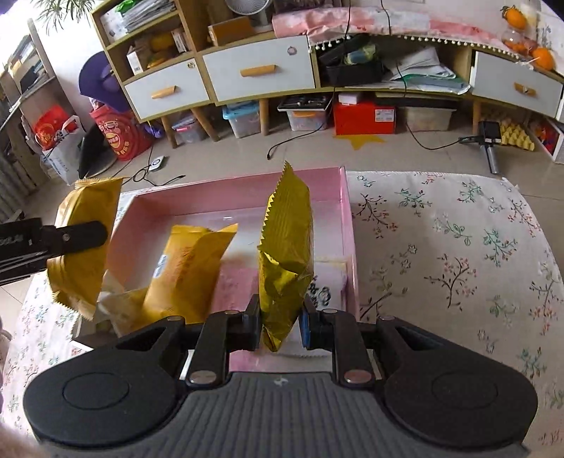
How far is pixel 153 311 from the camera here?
7.35 inches

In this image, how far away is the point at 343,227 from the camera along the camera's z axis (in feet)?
0.738

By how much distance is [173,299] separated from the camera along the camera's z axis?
0.182 metres

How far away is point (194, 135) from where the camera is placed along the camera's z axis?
3.346 feet

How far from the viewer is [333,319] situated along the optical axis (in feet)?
0.304

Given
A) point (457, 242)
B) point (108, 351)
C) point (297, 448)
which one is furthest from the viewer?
point (457, 242)

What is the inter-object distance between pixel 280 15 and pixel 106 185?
0.846 meters

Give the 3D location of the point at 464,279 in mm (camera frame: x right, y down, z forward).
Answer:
(161, 35, 186)

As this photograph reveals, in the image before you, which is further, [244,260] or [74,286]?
[244,260]

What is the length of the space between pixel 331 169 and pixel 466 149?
0.816 meters

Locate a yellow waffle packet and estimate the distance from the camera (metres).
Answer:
[186,268], 0.195 metres

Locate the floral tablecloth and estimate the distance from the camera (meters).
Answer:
(458,254), 0.201 meters

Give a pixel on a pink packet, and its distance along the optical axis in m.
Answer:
(240,282), 0.195 m

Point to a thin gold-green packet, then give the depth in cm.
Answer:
(284, 254), 9.6 cm

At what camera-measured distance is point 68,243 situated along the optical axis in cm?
12.5

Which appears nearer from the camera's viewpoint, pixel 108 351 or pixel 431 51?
pixel 108 351

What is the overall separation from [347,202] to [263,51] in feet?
2.404

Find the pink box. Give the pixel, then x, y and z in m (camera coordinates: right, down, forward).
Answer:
[348, 224], at (0.053, -0.012, 0.199)

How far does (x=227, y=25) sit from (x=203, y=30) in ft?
0.427

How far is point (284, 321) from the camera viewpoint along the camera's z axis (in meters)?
0.115

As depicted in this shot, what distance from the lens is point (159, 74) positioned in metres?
0.750

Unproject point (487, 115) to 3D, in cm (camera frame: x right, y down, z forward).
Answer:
(78.2, -46.7, 66.8)
